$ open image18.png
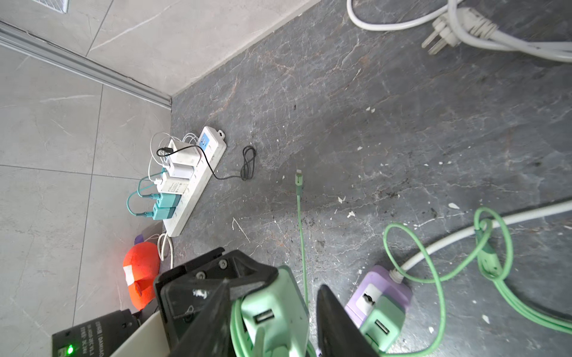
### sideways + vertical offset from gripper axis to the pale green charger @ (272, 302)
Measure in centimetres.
left: 0.0 cm, down: 2.0 cm

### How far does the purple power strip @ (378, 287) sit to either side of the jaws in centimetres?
right: 12.3 cm

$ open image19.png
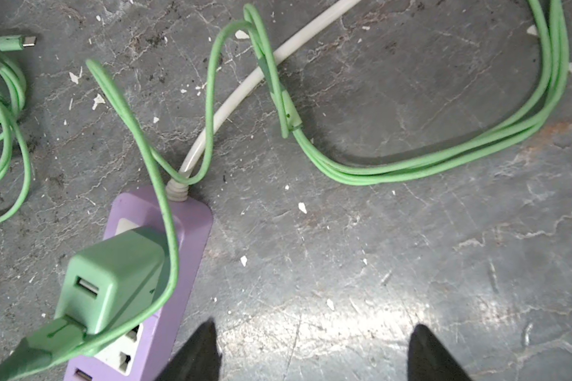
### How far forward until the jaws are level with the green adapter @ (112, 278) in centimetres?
4.1 cm

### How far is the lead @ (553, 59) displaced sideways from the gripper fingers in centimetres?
right: 12.1 cm

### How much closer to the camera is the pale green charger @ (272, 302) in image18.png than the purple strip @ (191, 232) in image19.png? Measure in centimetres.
8.3 cm

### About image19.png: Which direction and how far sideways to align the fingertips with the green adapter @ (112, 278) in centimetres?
left: 8.5 cm

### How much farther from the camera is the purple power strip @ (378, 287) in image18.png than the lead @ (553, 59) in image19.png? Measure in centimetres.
6.7 cm

